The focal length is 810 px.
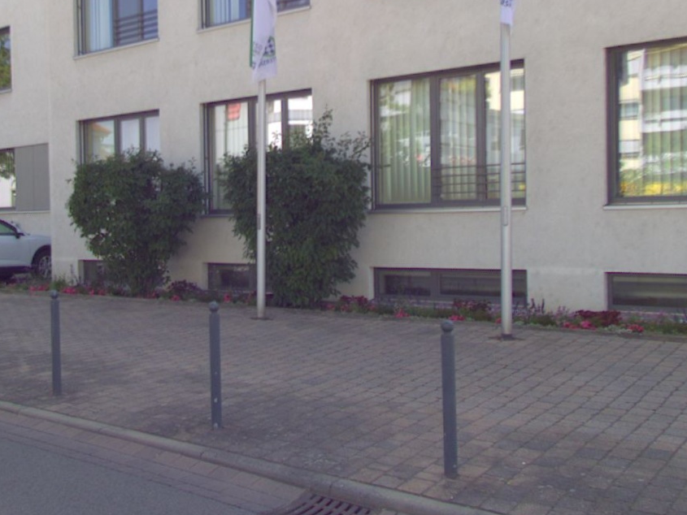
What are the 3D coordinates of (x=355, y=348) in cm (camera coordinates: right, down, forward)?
(10, 95, 898)

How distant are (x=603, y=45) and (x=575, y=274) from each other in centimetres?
284

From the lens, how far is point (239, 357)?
28.0 ft

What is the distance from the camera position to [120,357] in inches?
336

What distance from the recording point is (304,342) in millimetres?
9383

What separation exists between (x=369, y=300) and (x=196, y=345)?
11.8ft

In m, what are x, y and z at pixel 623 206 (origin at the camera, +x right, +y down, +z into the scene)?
(3.41, -0.63, 10.81)

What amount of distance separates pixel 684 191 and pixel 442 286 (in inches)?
131

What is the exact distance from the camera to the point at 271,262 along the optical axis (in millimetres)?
11603

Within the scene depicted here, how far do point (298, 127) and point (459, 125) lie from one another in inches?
111

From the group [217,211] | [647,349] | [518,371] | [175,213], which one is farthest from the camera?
[217,211]

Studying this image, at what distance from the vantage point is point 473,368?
26.0 ft

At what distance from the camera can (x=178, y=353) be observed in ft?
28.8

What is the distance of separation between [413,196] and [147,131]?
18.6 feet

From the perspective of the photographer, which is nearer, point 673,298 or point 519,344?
point 519,344

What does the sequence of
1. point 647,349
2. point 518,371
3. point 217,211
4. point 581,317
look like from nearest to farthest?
1. point 518,371
2. point 647,349
3. point 581,317
4. point 217,211

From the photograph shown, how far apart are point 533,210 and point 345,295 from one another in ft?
10.2

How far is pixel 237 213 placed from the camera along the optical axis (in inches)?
465

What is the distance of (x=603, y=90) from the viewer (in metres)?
10.9

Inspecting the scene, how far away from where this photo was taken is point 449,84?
12380 millimetres

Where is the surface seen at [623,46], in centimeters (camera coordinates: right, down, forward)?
(346, -259, 1087)

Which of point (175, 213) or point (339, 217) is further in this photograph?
point (175, 213)

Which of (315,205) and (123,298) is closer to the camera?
(315,205)
